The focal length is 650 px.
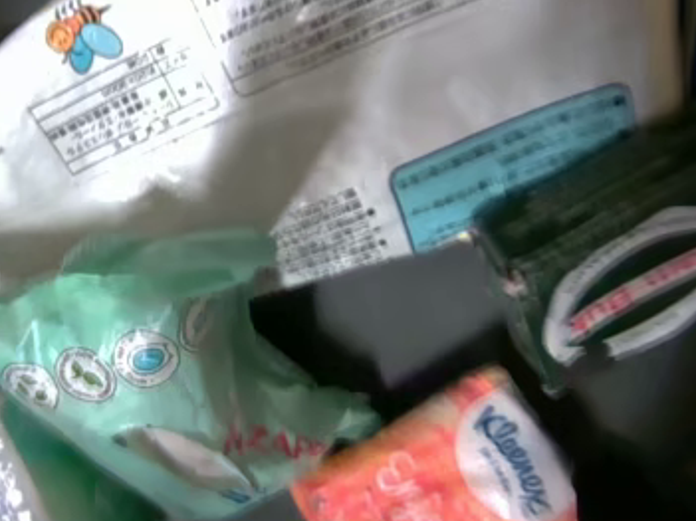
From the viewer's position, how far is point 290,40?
147 millimetres

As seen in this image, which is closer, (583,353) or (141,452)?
(141,452)

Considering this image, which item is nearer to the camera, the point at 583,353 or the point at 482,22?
the point at 482,22

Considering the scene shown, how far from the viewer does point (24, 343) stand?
0.441 ft

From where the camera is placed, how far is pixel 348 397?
204 millimetres

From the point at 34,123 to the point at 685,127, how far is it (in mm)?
158

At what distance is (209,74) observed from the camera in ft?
0.484

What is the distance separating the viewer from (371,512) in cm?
19.0

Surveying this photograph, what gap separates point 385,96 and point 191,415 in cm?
8.8

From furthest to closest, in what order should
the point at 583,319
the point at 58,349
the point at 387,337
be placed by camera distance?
the point at 387,337
the point at 583,319
the point at 58,349

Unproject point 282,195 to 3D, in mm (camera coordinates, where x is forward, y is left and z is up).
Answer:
(163, 17, 17)

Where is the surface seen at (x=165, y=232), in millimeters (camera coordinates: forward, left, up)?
(163, 48, 7)

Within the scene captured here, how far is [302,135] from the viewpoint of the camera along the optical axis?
15.7cm

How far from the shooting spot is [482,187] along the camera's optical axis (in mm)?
169

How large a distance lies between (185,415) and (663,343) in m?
0.148

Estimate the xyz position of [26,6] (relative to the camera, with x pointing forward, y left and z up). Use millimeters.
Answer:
(170, 91, 73)

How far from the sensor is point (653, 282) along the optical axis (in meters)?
0.176

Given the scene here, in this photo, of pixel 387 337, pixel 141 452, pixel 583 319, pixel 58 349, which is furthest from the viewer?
pixel 387 337

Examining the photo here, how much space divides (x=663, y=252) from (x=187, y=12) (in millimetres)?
128

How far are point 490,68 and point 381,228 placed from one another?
0.047 metres

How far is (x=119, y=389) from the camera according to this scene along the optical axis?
0.448 feet

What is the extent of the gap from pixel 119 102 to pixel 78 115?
11 millimetres

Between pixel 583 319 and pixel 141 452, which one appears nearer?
pixel 141 452
